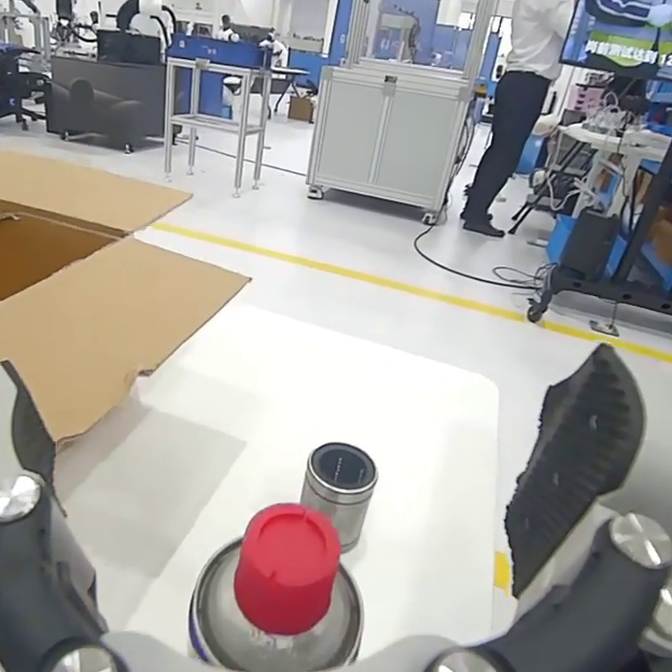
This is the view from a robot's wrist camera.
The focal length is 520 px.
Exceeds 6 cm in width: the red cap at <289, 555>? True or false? false
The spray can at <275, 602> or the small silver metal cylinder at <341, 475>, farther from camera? the small silver metal cylinder
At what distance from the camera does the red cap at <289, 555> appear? 16.6 cm
